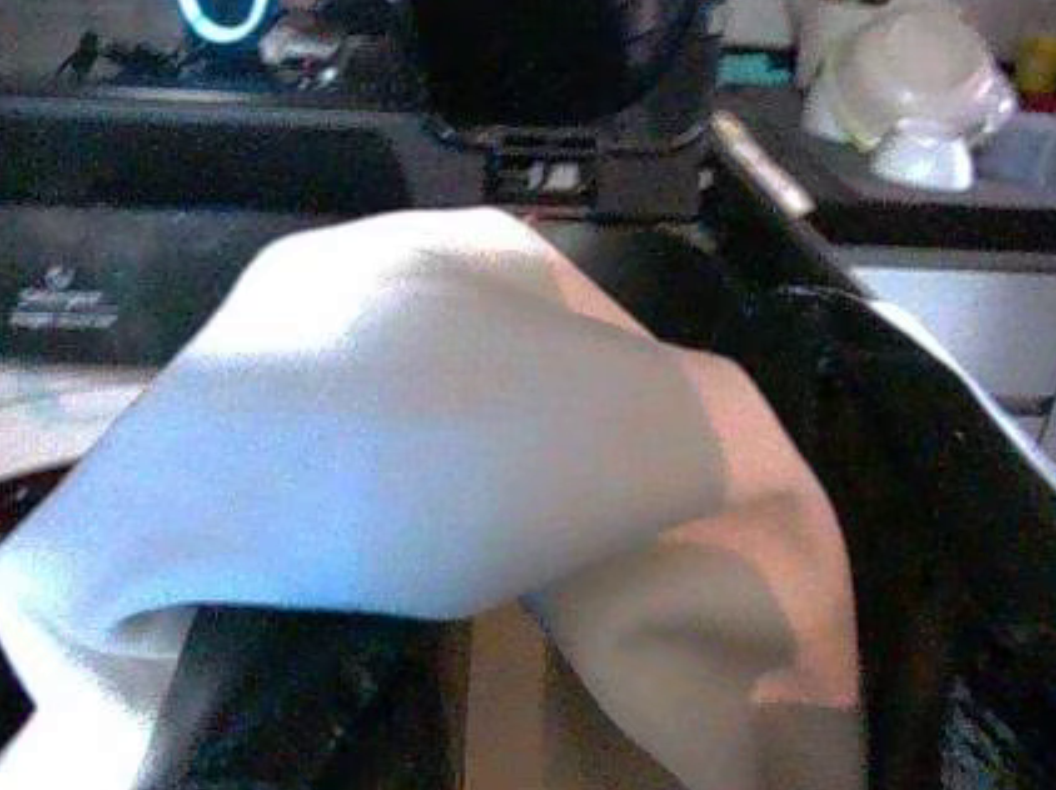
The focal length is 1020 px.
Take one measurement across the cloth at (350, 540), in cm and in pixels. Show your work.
Real size ~ 5.5 cm
Edges: (7, 542), (838, 539)
Apparent size = sqrt((838 - 7)**2 + (542 - 539)**2) = 831 px
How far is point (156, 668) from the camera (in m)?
0.06
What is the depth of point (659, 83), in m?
0.39
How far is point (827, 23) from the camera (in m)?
1.09
